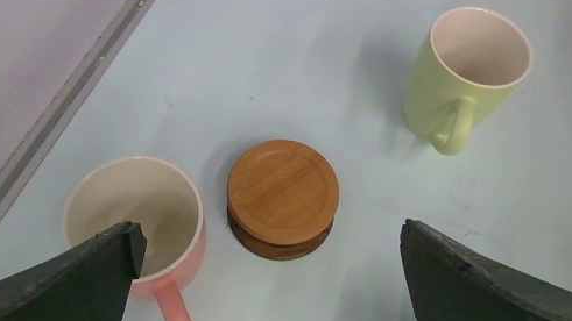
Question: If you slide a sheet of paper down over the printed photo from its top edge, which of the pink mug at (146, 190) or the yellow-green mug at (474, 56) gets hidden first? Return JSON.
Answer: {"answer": "the yellow-green mug"}

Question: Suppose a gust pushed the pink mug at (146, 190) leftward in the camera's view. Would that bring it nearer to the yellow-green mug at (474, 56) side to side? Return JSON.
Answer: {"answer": "no"}

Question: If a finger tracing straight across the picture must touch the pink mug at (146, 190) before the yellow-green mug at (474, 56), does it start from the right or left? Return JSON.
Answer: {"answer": "left"}

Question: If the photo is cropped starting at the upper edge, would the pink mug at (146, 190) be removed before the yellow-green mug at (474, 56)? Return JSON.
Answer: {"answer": "no"}

